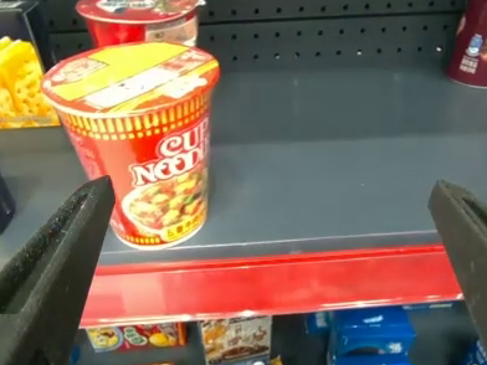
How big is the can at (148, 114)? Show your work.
Actual span ≈ 12.7 cm
Endpoints: (114, 46), (203, 222)
Span in pixels = √((203 − 114)² + (222 − 46)²) = 197 px
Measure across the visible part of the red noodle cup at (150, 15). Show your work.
Actual span ≈ 9.0 cm
Endpoints: (82, 17), (197, 15)
Span in pixels = √((197 − 82)² + (17 − 15)²) = 115 px
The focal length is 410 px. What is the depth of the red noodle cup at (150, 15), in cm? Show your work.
Distance from the camera = focal length × actual span / span in pixels = 410 × 9.0 / 115 = 32.1 cm
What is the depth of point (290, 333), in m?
0.66
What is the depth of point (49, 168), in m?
0.34
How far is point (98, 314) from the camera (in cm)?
28.5
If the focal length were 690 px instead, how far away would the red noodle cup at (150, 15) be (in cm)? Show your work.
Distance from the camera = focal length × actual span / span in pixels = 690 × 9.0 / 115 = 54.0 cm
